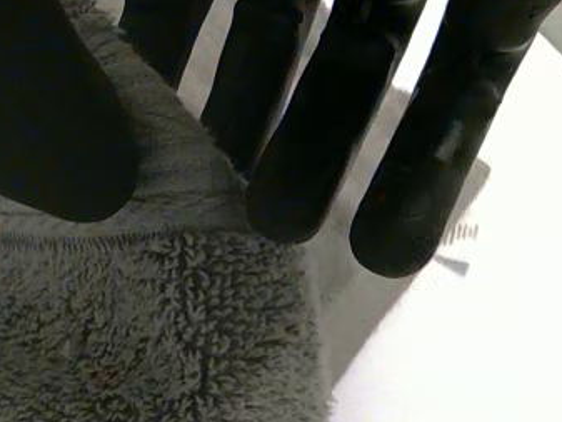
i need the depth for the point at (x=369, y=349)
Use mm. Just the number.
249

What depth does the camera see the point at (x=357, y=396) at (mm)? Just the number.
232

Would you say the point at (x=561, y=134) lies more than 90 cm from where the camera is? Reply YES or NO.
NO

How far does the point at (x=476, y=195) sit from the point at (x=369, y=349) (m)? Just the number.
0.147

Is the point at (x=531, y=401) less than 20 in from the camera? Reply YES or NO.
YES

